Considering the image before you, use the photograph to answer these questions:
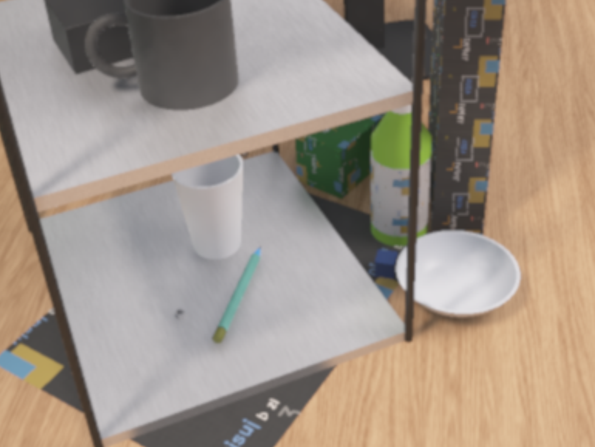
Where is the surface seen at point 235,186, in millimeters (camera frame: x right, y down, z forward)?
(-64, -39, 955)

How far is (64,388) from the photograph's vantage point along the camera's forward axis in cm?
89.5

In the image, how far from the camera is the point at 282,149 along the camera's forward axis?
1.190 m

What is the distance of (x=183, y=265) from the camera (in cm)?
100.7

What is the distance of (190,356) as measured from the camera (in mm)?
904

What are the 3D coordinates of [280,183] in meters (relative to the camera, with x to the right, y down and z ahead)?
(-0.021, -0.049, 1.112)

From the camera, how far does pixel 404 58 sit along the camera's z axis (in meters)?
1.333

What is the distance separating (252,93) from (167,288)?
307 mm

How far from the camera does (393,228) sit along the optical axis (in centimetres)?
101.8

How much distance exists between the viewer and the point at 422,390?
2.878ft

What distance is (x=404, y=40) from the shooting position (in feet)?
4.500

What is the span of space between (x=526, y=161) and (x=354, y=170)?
217 millimetres

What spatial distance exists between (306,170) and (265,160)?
0.216 feet

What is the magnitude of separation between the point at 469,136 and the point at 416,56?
0.255 metres
